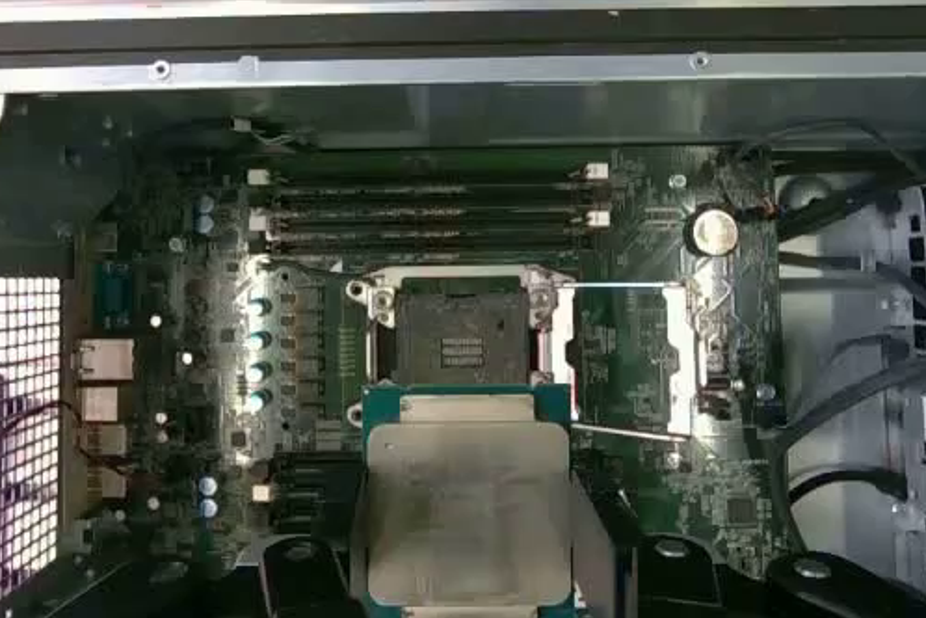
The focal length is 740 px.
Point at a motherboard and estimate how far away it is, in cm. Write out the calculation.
Pixel: (283, 278)
Endpoints: (136, 353), (780, 360)
Size in pixels = √((780 − 136)² + (360 − 353)²) = 644 px
True size ≈ 28.2 cm
Depth = focal length × true size ÷ size in pixels = 740 × 28.2 ÷ 644 = 32.4 cm
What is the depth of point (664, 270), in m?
0.33
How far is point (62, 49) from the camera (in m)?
0.19
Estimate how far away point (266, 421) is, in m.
0.33
